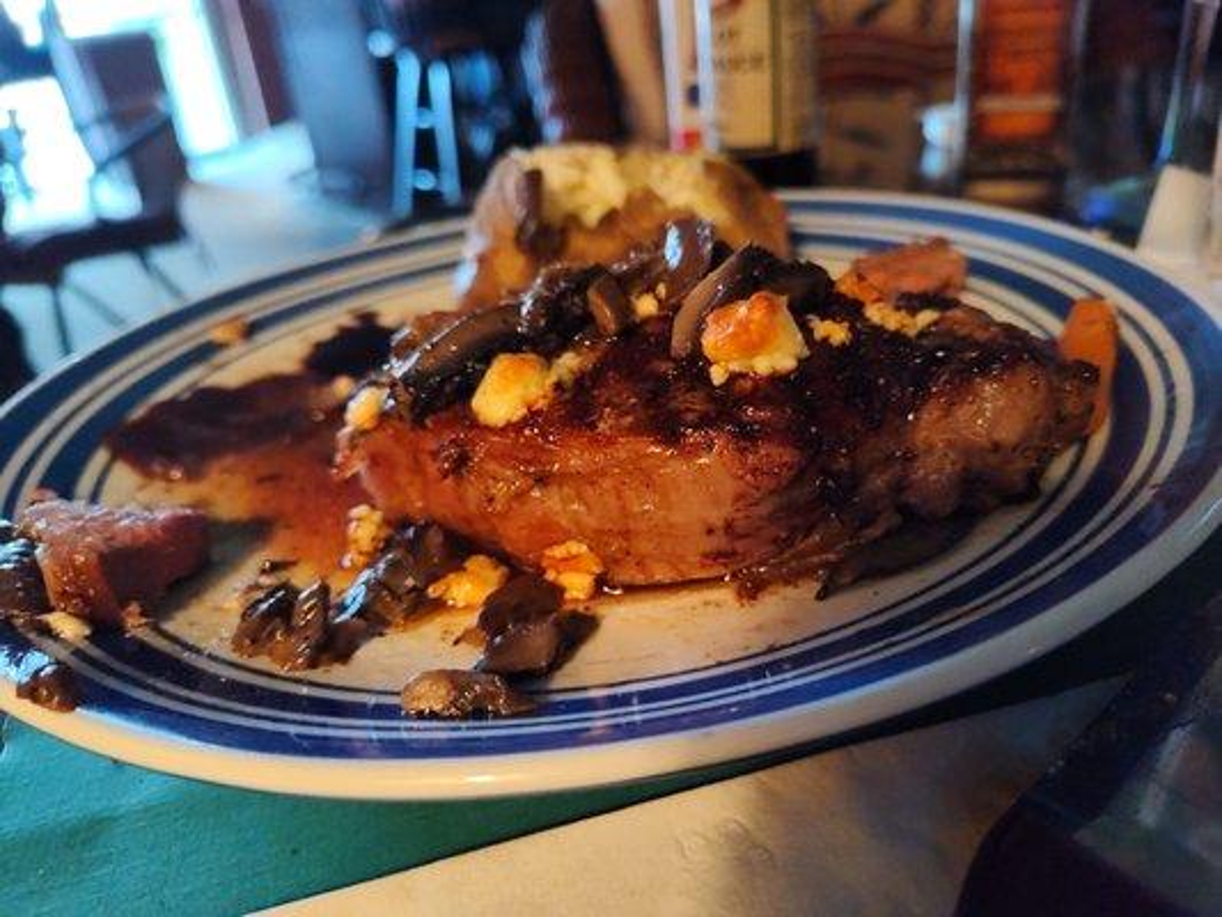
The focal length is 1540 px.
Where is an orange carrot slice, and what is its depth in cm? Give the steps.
Position in the image: (1094, 349)
Endpoints: (1087, 301), (1101, 425)
Size in the image = √((1101 - 1087)² + (425 - 301)²) = 125 px
Actual size ≈ 2.7 cm
Depth = focal length · actual size / size in the image = 1540 · 2.7 / 125 = 33.3 cm
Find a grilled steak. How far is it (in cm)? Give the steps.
Position in the image: (741, 445)
Endpoints: (370, 487), (1092, 390)
Size in the image = √((1092 - 370)² + (487 - 390)²) = 728 px
Actual size ≈ 14.5 cm
Depth = focal length · actual size / size in the image = 1540 · 14.5 / 728 = 30.7 cm
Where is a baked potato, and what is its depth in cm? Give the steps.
Position in the image: (601, 212)
Endpoints: (468, 230), (773, 196)
Size in the image = √((773 - 468)² + (230 - 196)²) = 307 px
Actual size ≈ 8.6 cm
Depth = focal length · actual size / size in the image = 1540 · 8.6 / 307 = 43.1 cm
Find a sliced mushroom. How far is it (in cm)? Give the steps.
Position in the image: (402, 576)
Endpoints: (335, 620), (455, 535)
Size in the image = √((455 - 335)² + (620 - 535)²) = 147 px
Actual size ≈ 3.0 cm
Depth = focal length · actual size / size in the image = 1540 · 3.0 / 147 = 31.4 cm
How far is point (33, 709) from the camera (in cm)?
26.7
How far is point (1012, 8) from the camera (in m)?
0.448
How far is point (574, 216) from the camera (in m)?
0.431
